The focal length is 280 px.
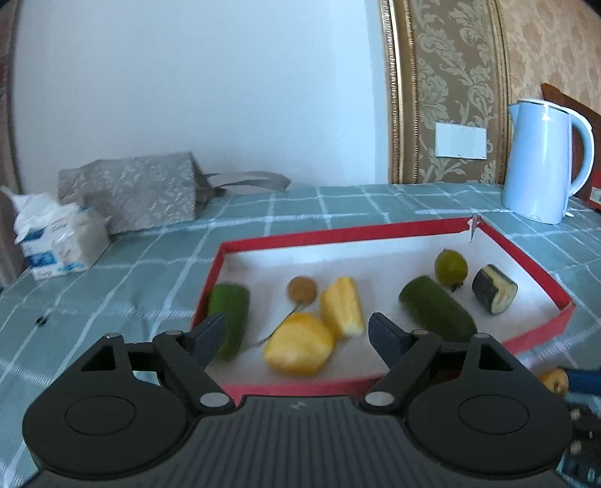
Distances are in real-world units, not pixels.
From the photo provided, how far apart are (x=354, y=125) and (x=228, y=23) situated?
0.447 metres

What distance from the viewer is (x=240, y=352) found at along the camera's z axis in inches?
7.94

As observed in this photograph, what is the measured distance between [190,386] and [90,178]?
1.645 feet

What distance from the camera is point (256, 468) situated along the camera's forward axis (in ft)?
0.129

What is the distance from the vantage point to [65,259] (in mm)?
309

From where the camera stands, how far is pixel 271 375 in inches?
7.17

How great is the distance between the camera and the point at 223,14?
0.522 meters

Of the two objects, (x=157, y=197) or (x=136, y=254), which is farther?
(x=157, y=197)

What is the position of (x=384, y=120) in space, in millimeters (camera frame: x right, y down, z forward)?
(211, -316, 610)

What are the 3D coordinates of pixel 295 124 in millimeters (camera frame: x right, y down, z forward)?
(-7, -326, 681)

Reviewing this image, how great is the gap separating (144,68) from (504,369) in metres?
0.882

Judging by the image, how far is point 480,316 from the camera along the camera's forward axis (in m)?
0.209

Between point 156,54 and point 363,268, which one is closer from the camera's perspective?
point 363,268

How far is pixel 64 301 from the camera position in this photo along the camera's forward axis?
263 millimetres

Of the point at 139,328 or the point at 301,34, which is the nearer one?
the point at 139,328

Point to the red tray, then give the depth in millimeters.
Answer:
(412, 228), 315 millimeters

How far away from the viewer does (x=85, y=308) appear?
0.829 feet

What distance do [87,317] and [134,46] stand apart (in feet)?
2.434
